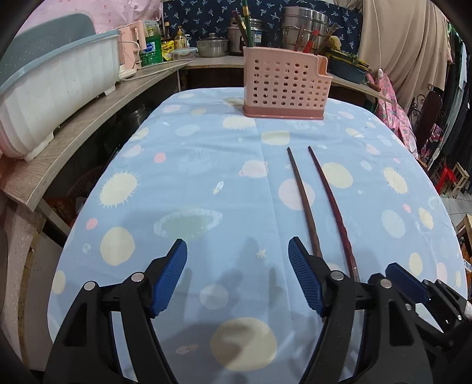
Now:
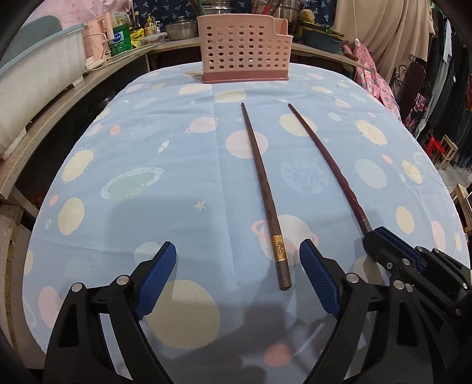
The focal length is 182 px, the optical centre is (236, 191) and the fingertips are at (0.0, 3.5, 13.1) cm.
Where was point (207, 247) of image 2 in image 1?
[264, 290]
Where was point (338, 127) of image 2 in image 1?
[369, 176]
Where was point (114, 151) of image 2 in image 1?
[162, 182]
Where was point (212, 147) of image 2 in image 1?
[266, 196]
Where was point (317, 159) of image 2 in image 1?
[353, 212]
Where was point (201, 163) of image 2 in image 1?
[258, 212]
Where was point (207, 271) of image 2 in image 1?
[264, 310]
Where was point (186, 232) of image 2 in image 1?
[248, 277]
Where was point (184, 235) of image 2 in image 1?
[246, 280]
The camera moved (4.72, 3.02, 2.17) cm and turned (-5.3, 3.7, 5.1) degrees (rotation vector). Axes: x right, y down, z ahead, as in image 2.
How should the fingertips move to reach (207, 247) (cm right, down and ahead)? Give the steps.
In image 1: (264, 290)
Lens distortion: too large to triangulate
Depth by eye ≈ 12.8 cm
Right of the camera ≈ -2.2 cm
Down from the camera ≈ 4.1 cm
Offset = (right, down, depth) - fingertips = (-2.2, 4.1, 12.8) - (0.0, 3.5, 13.1) = (-2.2, 0.6, -0.3) cm
Between the fingers? maybe
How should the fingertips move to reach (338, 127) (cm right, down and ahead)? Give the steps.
In image 1: (369, 176)
Lens distortion: too large to triangulate
Depth by eye ≈ 22.2 cm
Right of the camera ≈ 14.9 cm
Down from the camera ≈ -9.3 cm
Offset = (right, down, depth) - fingertips = (14.9, -9.3, 22.2) - (0.0, 3.5, 13.1) = (14.9, -12.8, 9.1) cm
Between the fingers? no
